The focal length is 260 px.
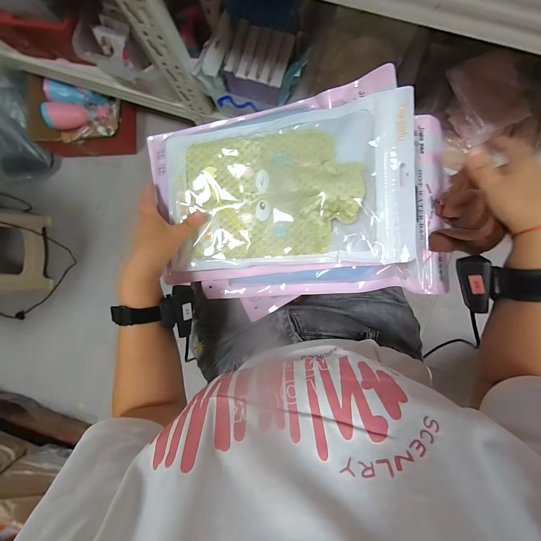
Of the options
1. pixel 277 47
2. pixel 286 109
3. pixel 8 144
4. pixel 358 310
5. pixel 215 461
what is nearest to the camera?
pixel 215 461

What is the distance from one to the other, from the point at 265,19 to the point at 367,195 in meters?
0.510

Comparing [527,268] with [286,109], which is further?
[286,109]

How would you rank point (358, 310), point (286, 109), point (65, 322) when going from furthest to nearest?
point (65, 322)
point (358, 310)
point (286, 109)

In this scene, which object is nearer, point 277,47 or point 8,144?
point 277,47

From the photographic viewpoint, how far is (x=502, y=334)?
31.7 cm

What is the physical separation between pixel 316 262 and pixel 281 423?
0.207 metres

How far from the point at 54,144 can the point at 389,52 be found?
45.55 inches

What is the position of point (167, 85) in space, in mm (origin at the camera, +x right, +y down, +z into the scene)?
(-266, -479, 665)

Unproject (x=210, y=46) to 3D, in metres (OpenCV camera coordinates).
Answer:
(-0.128, -0.478, 0.549)

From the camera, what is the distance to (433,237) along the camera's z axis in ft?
1.157

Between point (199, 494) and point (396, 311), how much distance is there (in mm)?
363

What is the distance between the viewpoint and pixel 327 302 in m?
0.450

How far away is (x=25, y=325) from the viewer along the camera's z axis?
103.8 centimetres

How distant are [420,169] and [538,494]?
0.345m

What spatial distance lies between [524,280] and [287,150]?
321 mm

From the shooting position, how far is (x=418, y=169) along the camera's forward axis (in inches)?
14.02

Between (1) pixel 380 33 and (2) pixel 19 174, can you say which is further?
(2) pixel 19 174

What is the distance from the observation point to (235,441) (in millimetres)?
190

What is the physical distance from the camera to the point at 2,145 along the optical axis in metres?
0.863

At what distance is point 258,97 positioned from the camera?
24.49 inches

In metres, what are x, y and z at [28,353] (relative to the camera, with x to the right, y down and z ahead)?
(-0.930, 0.318, 0.986)

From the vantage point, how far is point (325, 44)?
640 millimetres
